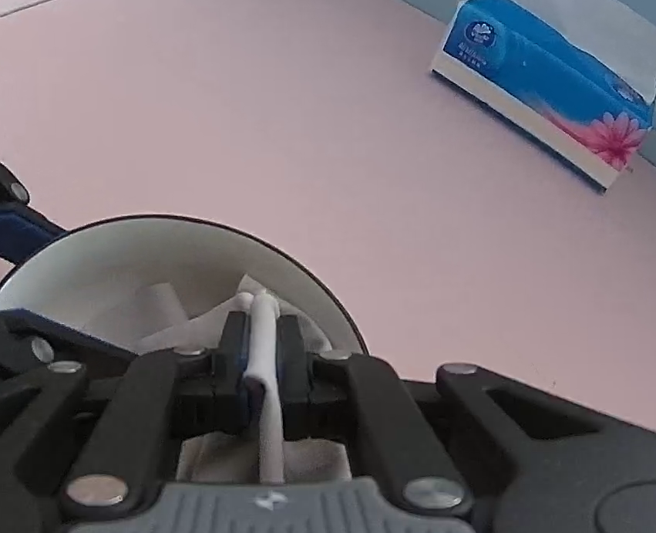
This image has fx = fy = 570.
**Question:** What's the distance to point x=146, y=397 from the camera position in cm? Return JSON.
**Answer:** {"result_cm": 8.2}

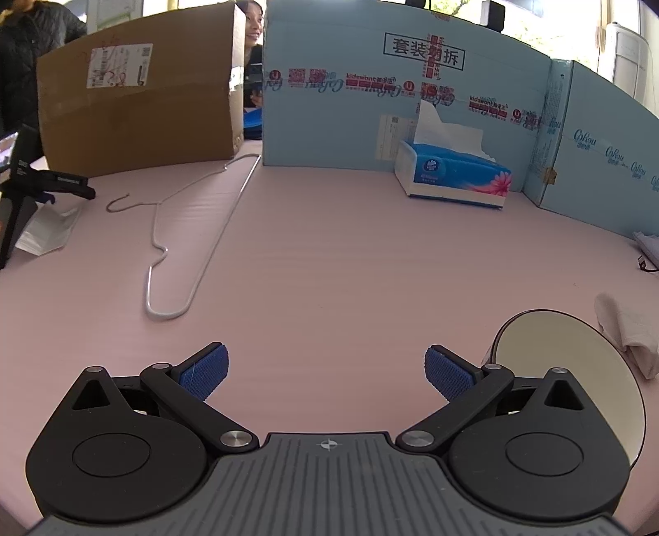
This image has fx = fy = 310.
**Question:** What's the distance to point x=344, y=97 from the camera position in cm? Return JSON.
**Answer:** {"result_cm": 40.6}

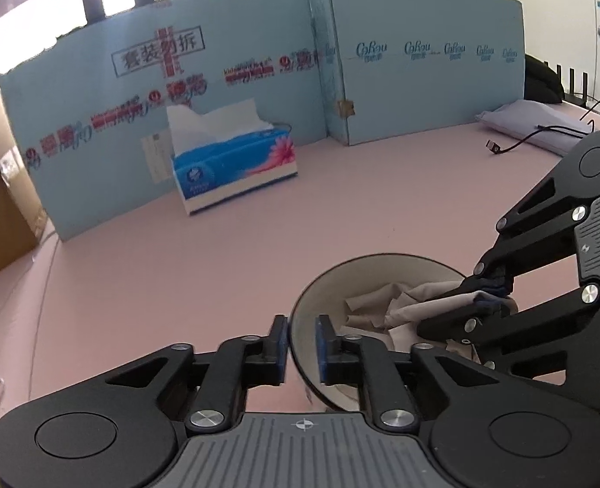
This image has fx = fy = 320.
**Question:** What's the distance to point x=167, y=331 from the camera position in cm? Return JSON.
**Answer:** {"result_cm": 24.3}

